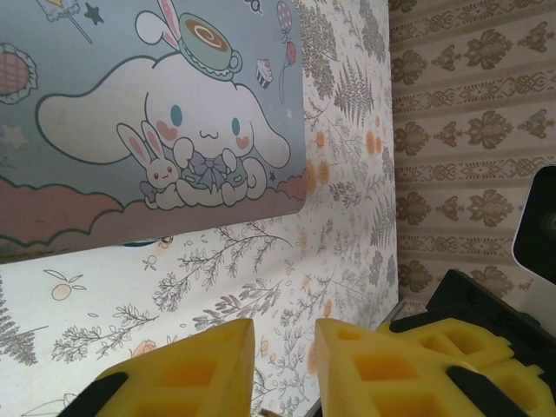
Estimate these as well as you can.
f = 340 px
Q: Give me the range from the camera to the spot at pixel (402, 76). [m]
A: About 0.678 m from the camera.
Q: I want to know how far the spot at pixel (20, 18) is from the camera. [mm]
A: Around 89 mm.
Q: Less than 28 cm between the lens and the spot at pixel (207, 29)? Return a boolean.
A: true
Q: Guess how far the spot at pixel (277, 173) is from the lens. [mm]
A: 189 mm or so.
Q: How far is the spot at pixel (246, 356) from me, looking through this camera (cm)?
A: It's about 8.1 cm away.
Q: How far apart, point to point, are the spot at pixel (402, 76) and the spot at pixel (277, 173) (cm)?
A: Around 60.2 cm, point to point.
